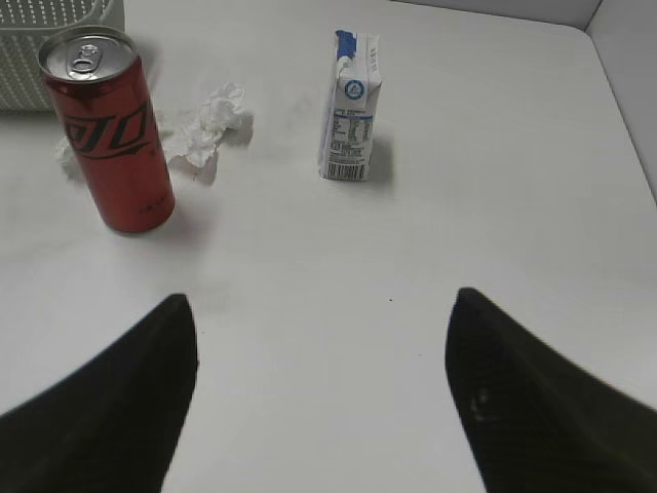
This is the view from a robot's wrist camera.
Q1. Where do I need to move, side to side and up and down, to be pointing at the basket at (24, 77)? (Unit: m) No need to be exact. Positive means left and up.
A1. 0.24, 0.01

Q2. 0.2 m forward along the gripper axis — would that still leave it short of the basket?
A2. yes

